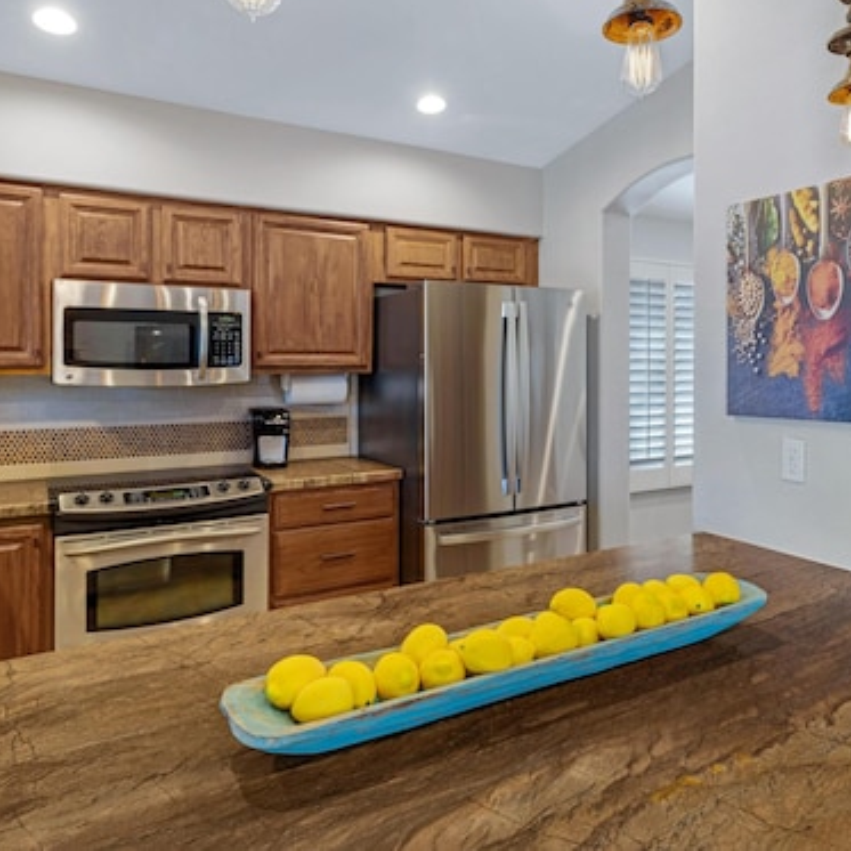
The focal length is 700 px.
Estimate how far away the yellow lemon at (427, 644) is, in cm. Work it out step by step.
Edge pixels: (403, 652), (442, 627)
Real size ≈ 6.5 cm
Size in pixels = √((442 − 403)² + (652 − 627)²) = 46 px
Distance = focal length × real size ÷ size in pixels = 700 × 6.5 ÷ 46 = 98.9 cm
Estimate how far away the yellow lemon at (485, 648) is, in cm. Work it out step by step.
Edge pixels: (457, 651), (512, 651)
Real size ≈ 7.4 cm
Size in pixels = 512 − 457 = 55 px
Distance = focal length × real size ÷ size in pixels = 700 × 7.4 ÷ 55 = 94.2 cm
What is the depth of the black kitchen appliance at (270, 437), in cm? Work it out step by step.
Edge pixels: (270, 406), (270, 468)
Real size ≈ 30.1 cm
Size in pixels = 468 − 406 = 62 px
Distance = focal length × real size ÷ size in pixels = 700 × 30.1 ÷ 62 = 339.8 cm
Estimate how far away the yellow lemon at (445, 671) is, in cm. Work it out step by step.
Edge pixels: (418, 669), (465, 670)
Real size ≈ 6.2 cm
Size in pixels = √((465 − 418)² + (670 − 669)²) = 47 px
Distance = focal length × real size ÷ size in pixels = 700 × 6.2 ÷ 47 = 92.3 cm
